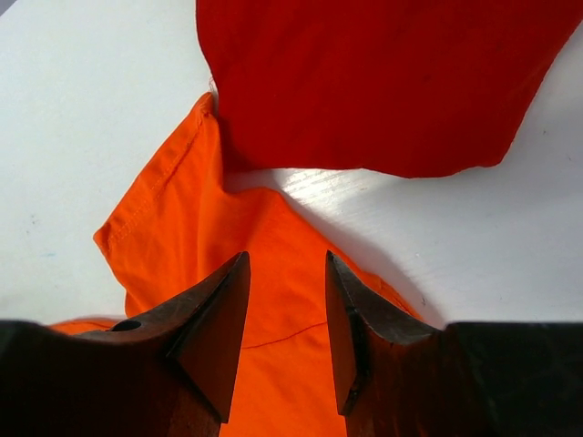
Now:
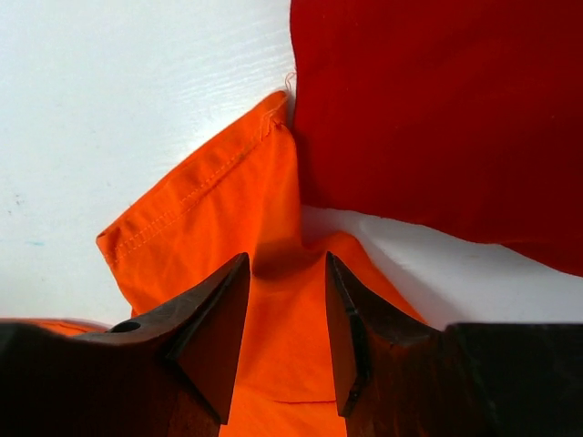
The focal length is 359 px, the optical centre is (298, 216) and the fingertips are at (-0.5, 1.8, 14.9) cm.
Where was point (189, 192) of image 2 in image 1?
[155, 181]
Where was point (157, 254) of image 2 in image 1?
[140, 239]
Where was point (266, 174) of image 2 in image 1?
[204, 153]
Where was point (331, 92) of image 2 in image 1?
[234, 82]
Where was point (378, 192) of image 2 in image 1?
[279, 149]
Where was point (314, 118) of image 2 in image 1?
[229, 104]
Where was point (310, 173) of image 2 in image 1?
[233, 145]
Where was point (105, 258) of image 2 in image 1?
[100, 249]
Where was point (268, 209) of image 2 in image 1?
[210, 181]
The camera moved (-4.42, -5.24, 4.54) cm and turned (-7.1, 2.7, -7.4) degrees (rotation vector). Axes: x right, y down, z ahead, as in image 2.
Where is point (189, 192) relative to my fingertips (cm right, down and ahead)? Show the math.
Match in image 1: (155, 181)
Lens distortion: small
With the camera's turn undone = (155, 181) rotated by (7.1, -2.7, 7.4) degrees = (140, 114)
Parallax in y = 114 - 192 = -78 px
Pixels from centre = 114 - 216 = -102 px
Depth = (focal length · move down - pixels from centre · move ahead) / parallax = (359 · (-5.24) - (-102) · 4.54) / (-78) = (-1881.16 - (-463.08)) / (-78) = -1418.08 / (-78) = 18.2 cm
Right of the camera = (x - centre x) · depth / focal length = (189 - 298) · 18.2 / 359 = -5.5 cm
Down from the camera = (y - centre y) · depth / focal length = (192 - 216) · 18.2 / 359 = -1.2 cm
From the fingertips = (right, down, depth) - fingertips = (-5.5, -1.2, 18.2) - (-0.5, 1.8, 14.9) = (-5.0, -3.0, 3.3) cm
Is that point where the fingertips would close? no
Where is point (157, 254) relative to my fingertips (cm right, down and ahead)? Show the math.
Match in image 1: (140, 239)
Lens distortion: small
With the camera's turn undone = (140, 239) rotated by (7.1, -2.7, 7.4) degrees = (120, 172)
Parallax in y = 172 - 254 = -82 px
Pixels from centre = 172 - 216 = -44 px
Depth = (focal length · move down - pixels from centre · move ahead) / parallax = (359 · (-5.24) - (-44) · 4.54) / (-82) = (-1881.16 - (-199.76)) / (-82) = -1681.4 / (-82) = 20.5 cm
Right of the camera = (x - centre x) · depth / focal length = (157 - 298) · 20.5 / 359 = -8.1 cm
Down from the camera = (y - centre y) · depth / focal length = (254 - 216) · 20.5 / 359 = 2.2 cm
From the fingertips = (right, down, depth) - fingertips = (-8.1, 2.2, 20.5) - (-0.5, 1.8, 14.9) = (-7.6, 0.4, 5.6) cm
Is that point where the fingertips would close? no
